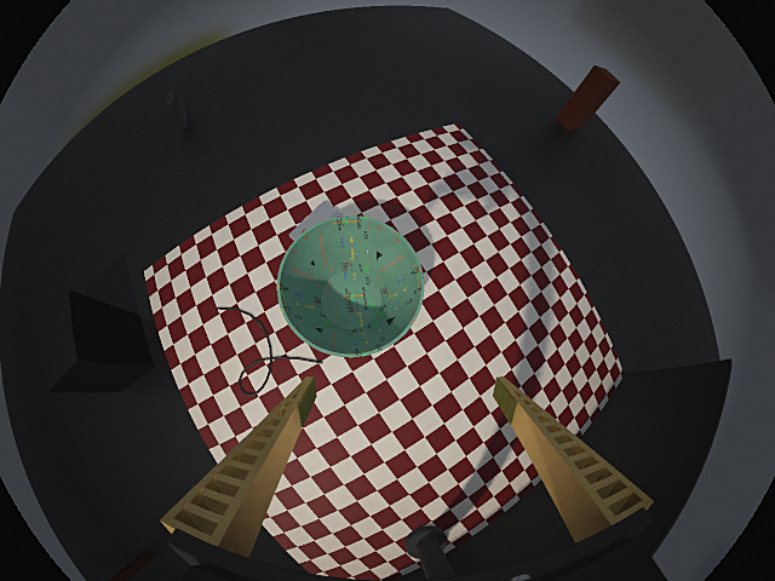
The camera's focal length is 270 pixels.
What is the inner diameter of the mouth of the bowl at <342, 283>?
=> approx. 21.5 centimetres
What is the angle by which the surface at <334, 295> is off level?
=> approx. 0°
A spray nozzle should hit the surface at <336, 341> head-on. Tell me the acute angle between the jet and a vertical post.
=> approx. 67°
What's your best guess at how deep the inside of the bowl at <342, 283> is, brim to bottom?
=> approx. 11.6 centimetres
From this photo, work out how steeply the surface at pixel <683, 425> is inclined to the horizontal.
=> approx. 90°
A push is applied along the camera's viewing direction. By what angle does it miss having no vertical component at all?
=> approx. 73°
